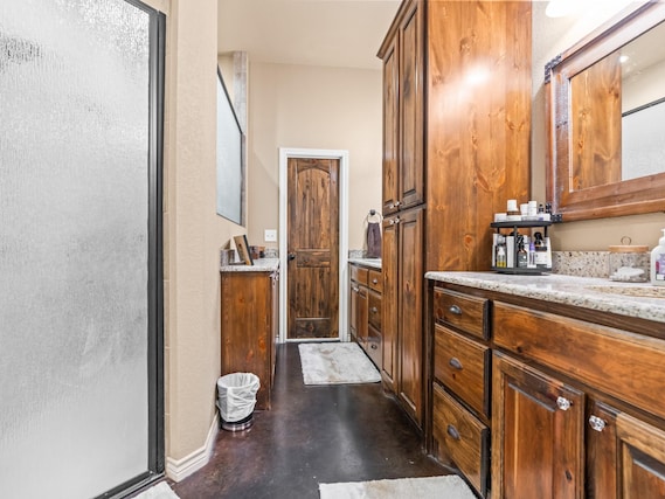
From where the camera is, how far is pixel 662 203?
1.20 meters

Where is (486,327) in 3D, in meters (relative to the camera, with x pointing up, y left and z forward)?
(-0.29, -0.57, 1.26)

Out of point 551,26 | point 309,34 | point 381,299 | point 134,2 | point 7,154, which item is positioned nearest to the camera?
point 7,154

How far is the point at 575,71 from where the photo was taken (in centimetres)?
157

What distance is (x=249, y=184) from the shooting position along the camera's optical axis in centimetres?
367

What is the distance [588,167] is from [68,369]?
7.51 feet

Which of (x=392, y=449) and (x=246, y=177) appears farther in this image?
(x=246, y=177)

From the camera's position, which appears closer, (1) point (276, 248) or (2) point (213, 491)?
(2) point (213, 491)

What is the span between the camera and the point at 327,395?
7.79ft

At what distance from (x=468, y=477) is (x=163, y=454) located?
1320mm

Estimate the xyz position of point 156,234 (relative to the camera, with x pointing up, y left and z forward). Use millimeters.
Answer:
(68, 797, 1462)

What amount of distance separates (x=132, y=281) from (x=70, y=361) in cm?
36

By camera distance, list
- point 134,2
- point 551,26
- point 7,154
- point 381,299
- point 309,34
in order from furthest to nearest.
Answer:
point 309,34
point 381,299
point 551,26
point 134,2
point 7,154

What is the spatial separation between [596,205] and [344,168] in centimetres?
268

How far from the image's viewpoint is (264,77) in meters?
3.70

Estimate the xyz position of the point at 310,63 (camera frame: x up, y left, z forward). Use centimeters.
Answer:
(211, 26, 375)

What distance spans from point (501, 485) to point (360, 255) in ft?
9.36

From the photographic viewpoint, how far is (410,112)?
6.16ft

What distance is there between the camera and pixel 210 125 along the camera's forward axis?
5.61 ft

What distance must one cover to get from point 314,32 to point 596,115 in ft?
8.59

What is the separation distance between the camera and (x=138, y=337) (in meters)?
1.40

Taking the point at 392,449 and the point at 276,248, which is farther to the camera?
the point at 276,248

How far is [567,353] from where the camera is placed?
0.92 meters
